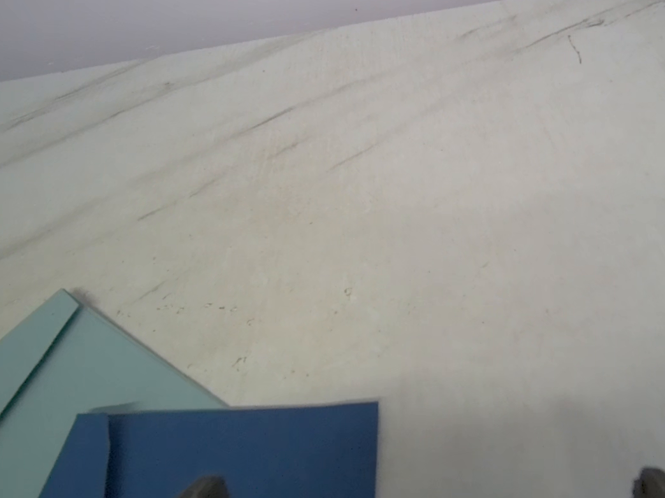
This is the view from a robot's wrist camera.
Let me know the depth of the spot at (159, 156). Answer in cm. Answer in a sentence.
The camera sees the spot at (159, 156) at a depth of 29 centimeters.
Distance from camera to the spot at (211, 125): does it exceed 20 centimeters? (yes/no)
yes
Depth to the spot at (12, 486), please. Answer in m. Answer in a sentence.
The z-distance from the camera to the spot at (12, 486) is 0.17 meters.
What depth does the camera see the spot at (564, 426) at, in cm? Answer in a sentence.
The spot at (564, 426) appears at a camera distance of 13 centimeters.
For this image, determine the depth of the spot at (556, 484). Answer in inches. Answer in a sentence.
Seen from the camera, the spot at (556, 484) lies at a depth of 5 inches.
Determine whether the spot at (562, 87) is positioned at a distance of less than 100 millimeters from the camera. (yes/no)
no
